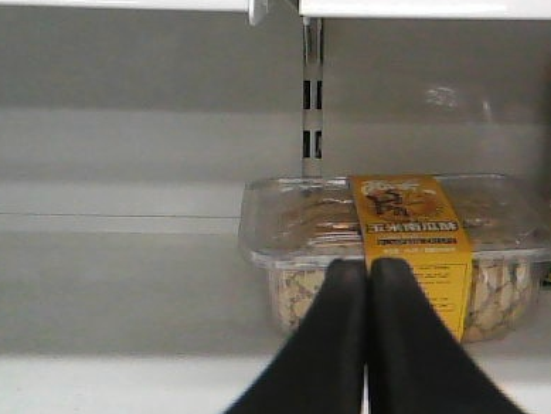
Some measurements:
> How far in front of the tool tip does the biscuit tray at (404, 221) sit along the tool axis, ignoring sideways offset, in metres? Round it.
0.35 metres
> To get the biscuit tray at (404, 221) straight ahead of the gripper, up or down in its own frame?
down
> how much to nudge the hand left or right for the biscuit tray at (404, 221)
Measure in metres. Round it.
0.03 metres right
